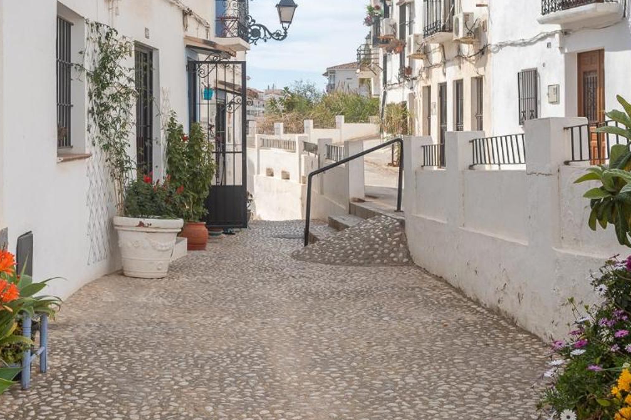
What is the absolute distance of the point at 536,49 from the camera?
17.1 metres

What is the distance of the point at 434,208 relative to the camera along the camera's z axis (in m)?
10.3

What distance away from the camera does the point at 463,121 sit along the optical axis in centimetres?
2119

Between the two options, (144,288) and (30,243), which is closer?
(30,243)

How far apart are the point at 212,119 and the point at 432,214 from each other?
684cm

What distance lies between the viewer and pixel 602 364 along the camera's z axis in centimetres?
460

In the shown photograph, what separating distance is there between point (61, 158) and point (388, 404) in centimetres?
412

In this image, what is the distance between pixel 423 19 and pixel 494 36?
568 cm

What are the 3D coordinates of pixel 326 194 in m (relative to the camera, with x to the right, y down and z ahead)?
(0.17, -0.26, 16.40)

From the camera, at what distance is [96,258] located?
940cm

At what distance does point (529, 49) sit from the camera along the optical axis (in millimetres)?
17443

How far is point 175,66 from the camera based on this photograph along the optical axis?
13.2 m

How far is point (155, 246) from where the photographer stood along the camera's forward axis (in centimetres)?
961

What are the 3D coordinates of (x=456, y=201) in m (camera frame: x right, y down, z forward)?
(1.37, -0.09, 9.40)

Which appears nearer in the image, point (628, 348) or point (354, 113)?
point (628, 348)

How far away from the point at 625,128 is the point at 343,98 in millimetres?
40197

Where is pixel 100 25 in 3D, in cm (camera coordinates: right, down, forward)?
(-216, -185, 941)

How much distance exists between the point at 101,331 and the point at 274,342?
4.33ft

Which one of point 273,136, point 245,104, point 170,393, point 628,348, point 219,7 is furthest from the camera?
point 273,136

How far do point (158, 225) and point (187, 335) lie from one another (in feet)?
8.13

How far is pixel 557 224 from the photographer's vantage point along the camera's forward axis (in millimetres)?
6961

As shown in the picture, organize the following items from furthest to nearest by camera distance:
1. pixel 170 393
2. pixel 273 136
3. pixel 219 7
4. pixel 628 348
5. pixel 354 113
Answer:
pixel 354 113
pixel 273 136
pixel 219 7
pixel 170 393
pixel 628 348

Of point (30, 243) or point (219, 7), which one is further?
point (219, 7)
